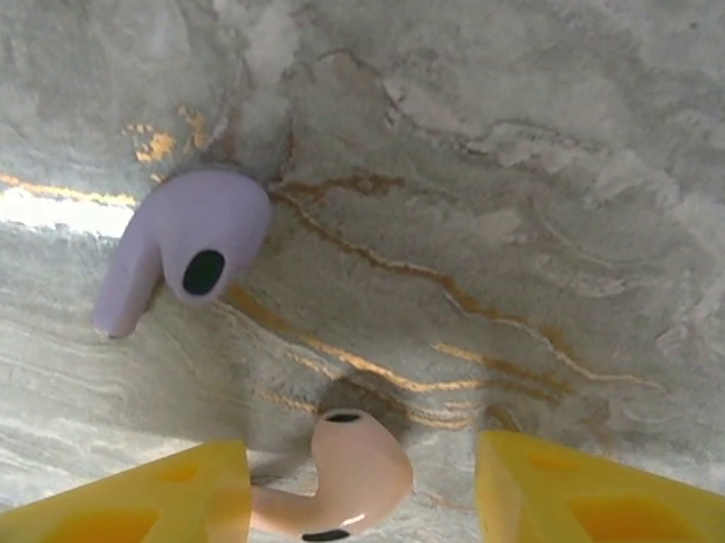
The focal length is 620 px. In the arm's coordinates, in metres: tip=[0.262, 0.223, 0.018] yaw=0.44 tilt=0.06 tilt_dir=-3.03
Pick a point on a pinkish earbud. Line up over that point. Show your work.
Pinkish earbud: pixel (364, 470)
Where the gripper would land: (362, 463)
Offset right in the image ≈ 0.001 m
Offset up in the image ≈ 0.002 m
Image right, in the arm's axes = (cos(yaw), sin(yaw)) = (cos(0.44), sin(0.44)) = (0.905, 0.426)
Image up, in the arm's axes = (-sin(yaw), cos(yaw)) = (-0.426, 0.905)
Move = offset right × image right + offset up × image up = 0.001 × (0.905, 0.426) + 0.002 × (-0.426, 0.905) = (0.000, 0.002) m
Target = tip + move = (0.262, 0.223) + (0.000, 0.002) = (0.262, 0.225) m
Distance to move = √(0.000² + 0.002²) = 0.002 m
Lined up already (within 0.02 m)? 0.002 < 0.02, so yes
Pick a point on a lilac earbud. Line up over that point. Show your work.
Lilac earbud: pixel (197, 233)
Where the gripper would land: (362, 463)
Offset right in the image ≈ -0.017 m
Offset up in the image ≈ 0.043 m
Image right, in the arm's axes = (cos(yaw), sin(yaw)) = (cos(0.44), sin(0.44)) = (0.905, 0.426)
Image up, in the arm's axes = (-sin(yaw), cos(yaw)) = (-0.426, 0.905)
Move = offset right × image right + offset up × image up = -0.017 × (0.905, 0.426) + 0.043 × (-0.426, 0.905) = (-0.034, 0.032) m
Target = tip + move = (0.262, 0.223) + (-0.034, 0.032) = (0.228, 0.255) m
Distance to move = √((-0.034)² + 0.032²) = 0.047 m
Lined up already (within 0.02 m)? 0.047 ≥ 0.02, so no
